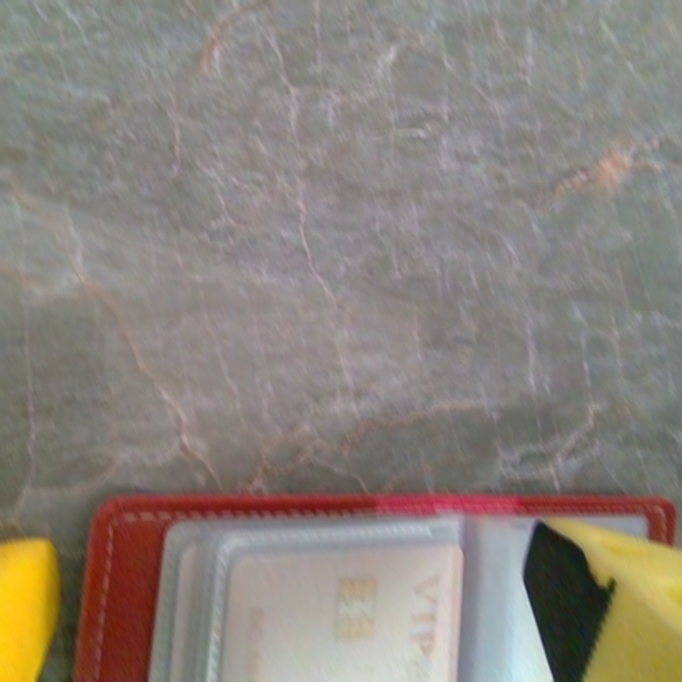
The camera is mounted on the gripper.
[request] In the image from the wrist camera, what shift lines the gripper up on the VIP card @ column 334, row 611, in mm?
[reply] right 8; down 20
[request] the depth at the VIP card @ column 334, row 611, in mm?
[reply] 105
